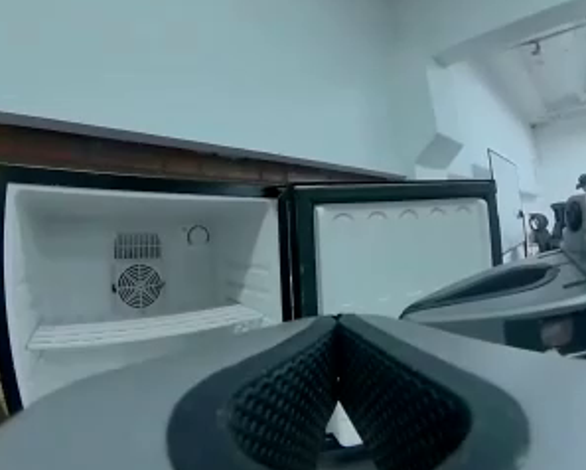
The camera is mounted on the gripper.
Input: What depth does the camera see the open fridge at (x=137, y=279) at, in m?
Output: 0.561m
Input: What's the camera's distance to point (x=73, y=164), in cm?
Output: 75.5cm
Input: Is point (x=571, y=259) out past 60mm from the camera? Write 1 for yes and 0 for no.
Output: 1
